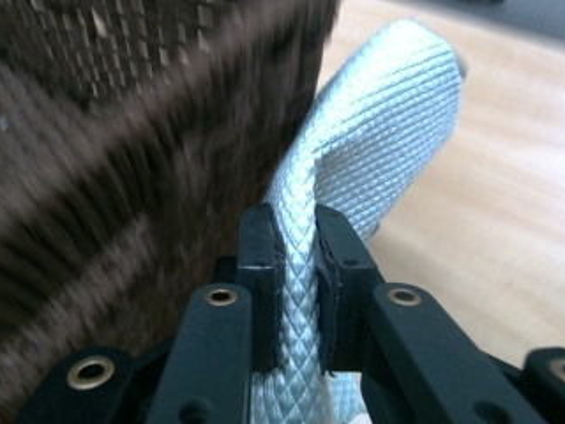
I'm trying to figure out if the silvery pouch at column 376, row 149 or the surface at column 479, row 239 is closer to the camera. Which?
The silvery pouch at column 376, row 149.
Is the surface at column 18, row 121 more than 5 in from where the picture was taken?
Yes.
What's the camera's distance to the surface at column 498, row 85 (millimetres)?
289 mm.
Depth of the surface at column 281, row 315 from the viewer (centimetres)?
8 cm.
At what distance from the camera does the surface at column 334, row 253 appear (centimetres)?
8 cm.
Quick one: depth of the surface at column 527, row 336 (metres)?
0.18 m.
